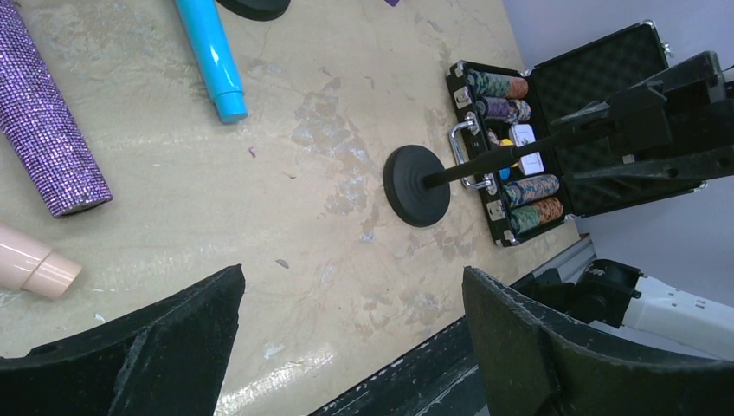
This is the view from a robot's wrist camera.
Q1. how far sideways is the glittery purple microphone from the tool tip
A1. left by 20.7 centimetres

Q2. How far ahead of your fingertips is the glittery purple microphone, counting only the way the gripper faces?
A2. about 11.9 centimetres

